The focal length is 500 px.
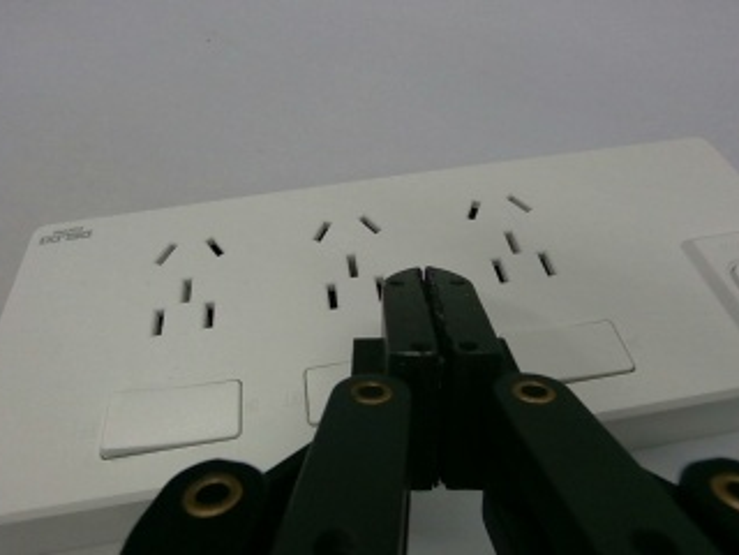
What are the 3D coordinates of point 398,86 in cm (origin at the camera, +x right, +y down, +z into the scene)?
(1.3, -8.7, 22.9)

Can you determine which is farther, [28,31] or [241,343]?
[28,31]

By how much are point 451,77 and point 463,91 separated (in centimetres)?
1.3

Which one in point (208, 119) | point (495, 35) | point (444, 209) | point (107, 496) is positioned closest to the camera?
point (107, 496)

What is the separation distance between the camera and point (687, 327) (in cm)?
11.6

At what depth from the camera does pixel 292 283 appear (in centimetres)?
13.0

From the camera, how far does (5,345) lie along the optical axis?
0.404ft

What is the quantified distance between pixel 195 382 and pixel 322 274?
4.1 cm

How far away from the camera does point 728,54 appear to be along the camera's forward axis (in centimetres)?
23.2

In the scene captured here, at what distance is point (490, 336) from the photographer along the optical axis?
3.10 inches

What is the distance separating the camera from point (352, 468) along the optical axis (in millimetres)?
57

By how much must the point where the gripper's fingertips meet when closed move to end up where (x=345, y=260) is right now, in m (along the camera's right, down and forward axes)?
(-0.018, -0.011, 0.022)

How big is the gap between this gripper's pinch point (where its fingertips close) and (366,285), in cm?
2.1

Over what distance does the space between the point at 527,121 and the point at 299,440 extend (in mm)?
164

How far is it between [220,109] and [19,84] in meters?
0.110

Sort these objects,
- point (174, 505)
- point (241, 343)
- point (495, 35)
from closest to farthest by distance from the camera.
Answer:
point (174, 505), point (241, 343), point (495, 35)

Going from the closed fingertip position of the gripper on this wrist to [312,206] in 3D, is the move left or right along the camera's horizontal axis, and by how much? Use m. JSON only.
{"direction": "left", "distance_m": 0.028}

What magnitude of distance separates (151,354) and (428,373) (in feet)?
0.243

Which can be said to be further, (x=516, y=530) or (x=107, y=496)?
(x=107, y=496)

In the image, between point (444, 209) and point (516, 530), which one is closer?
point (516, 530)

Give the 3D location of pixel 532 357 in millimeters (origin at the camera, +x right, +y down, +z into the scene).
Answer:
(37, 18, 112)

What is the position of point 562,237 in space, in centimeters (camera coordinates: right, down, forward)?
(5.2, -1.1, 13.5)

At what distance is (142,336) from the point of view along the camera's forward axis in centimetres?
12.3

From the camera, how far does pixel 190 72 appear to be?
246 millimetres

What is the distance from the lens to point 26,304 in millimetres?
131

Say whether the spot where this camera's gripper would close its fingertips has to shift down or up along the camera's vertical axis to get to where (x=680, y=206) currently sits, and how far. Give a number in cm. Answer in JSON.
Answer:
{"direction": "up", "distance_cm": 2.6}

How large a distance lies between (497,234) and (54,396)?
0.378 ft
